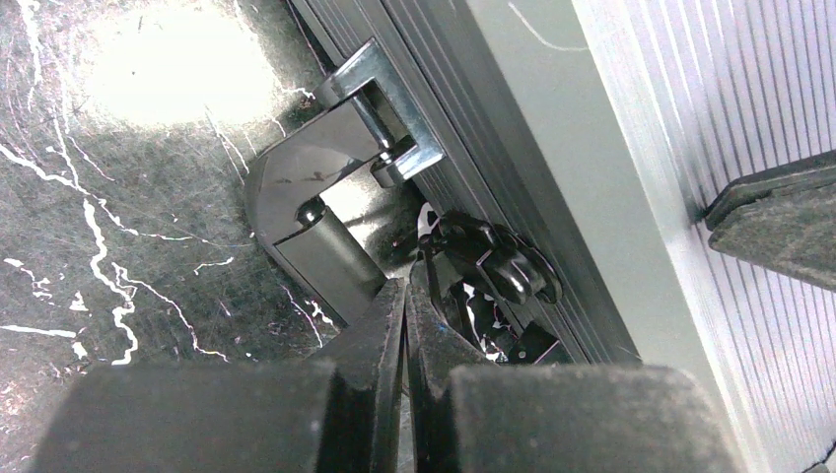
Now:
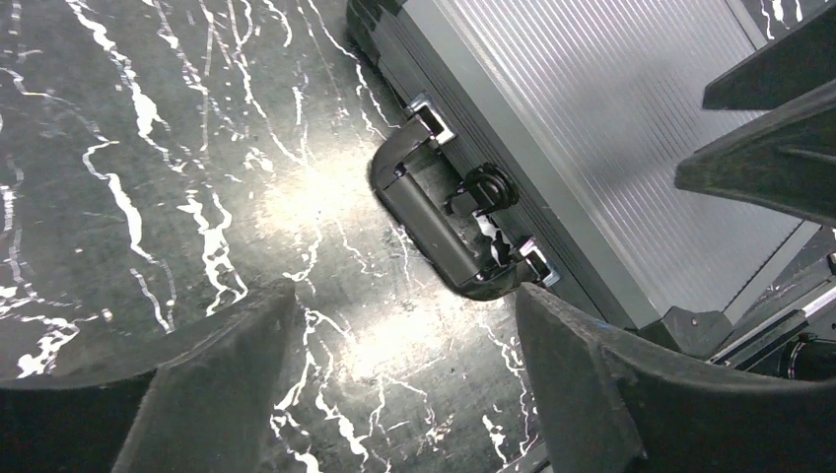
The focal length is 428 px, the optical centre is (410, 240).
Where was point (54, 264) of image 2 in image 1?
out of view
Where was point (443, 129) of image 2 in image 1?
[414, 144]
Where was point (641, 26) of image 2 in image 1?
out of view
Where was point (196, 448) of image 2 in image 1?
on the gripper
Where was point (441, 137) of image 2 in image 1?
[407, 160]
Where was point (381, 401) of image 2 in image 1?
out of view
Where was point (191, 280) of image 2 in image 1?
out of view
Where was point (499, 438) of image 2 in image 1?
out of view
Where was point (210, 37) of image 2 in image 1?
out of view
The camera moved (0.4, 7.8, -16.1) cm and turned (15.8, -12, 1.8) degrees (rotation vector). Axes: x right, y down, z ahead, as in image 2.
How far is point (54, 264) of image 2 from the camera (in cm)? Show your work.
In image 1: out of view, so can't triangulate
Estimated depth ≈ 26.4 cm
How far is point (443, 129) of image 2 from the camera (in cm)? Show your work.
In image 1: (414, 144)
Lens distortion: small
Without the rotation = (414, 144) rotated by (-15.8, 12, -1.8) degrees = (503, 262)
Shift in y = 262 − 129 = 133 px
Pixels from centre = 262 − 240 = 22 px
Depth = (focal length × move down − pixels from centre × move ahead) / shift = (428 × 7.8 − 22 × (-16.1)) / 133 = (3338.4 − (-354.2)) / 133 = 3692.6 / 133 = 27.8 cm
